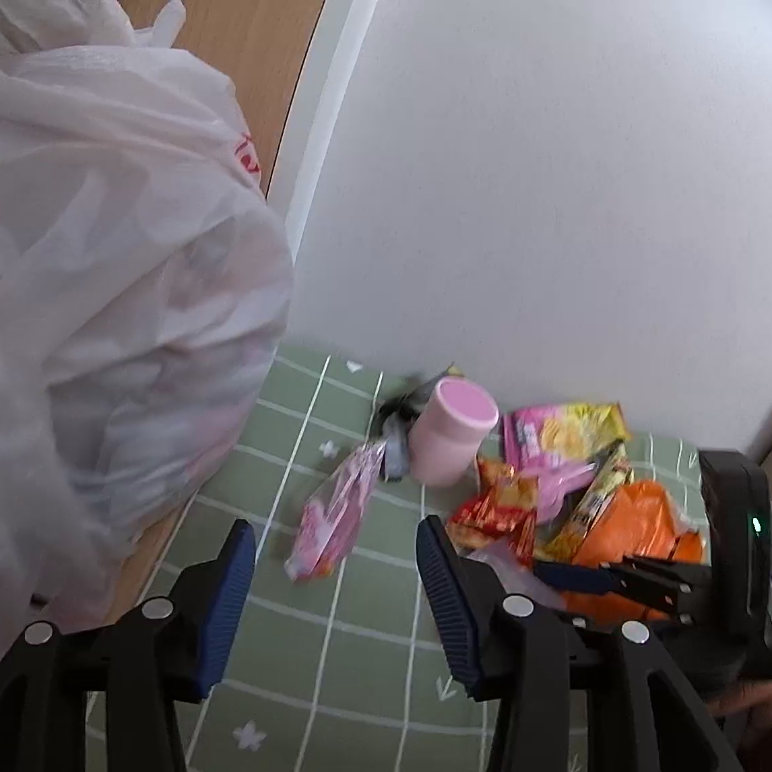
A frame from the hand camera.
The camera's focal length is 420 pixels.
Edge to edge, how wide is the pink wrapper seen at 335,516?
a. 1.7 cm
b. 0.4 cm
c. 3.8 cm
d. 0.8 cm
c. 3.8 cm
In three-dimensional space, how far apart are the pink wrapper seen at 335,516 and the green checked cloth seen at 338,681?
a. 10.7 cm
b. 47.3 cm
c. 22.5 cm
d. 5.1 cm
a. 10.7 cm
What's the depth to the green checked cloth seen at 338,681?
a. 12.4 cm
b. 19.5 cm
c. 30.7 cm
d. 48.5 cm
b. 19.5 cm
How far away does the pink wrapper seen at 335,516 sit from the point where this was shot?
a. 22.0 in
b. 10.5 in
b. 10.5 in
